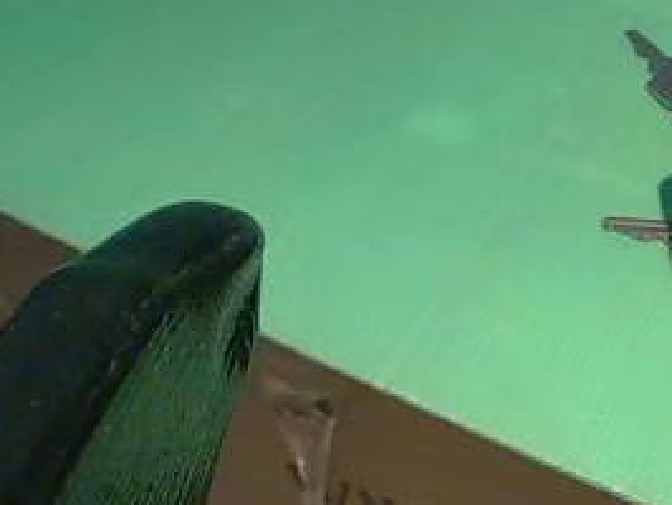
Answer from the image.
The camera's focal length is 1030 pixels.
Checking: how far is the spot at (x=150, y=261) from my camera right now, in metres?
It's 0.083 m away.
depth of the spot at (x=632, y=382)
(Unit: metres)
Maybe 0.300 m.
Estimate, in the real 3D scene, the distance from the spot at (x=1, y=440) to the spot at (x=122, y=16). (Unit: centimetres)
I get 42.3 cm.
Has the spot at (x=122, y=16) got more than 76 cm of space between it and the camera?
No.
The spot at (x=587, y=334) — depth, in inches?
Roughly 12.3 in.
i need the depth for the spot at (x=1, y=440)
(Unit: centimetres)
Around 6.6 cm.
